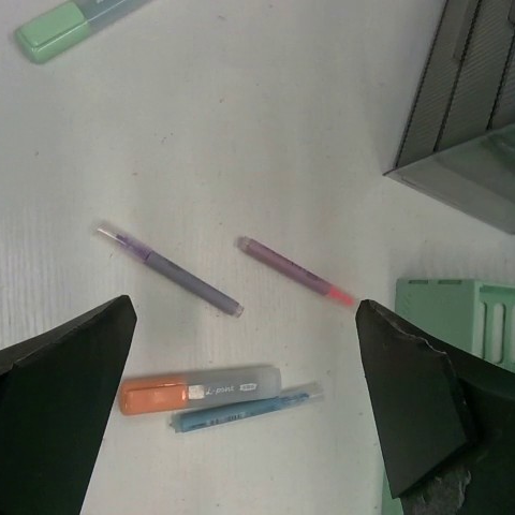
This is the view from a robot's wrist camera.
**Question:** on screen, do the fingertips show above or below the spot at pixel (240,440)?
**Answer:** Above

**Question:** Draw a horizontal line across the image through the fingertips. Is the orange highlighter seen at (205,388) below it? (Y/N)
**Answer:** Y

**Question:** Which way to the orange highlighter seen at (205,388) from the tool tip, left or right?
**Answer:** Left

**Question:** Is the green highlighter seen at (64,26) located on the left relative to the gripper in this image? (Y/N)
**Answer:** Y

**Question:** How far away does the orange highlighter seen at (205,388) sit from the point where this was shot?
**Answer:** 30.4 cm

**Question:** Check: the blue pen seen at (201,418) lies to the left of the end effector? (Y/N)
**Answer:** Y

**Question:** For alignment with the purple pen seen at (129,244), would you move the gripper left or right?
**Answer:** Left

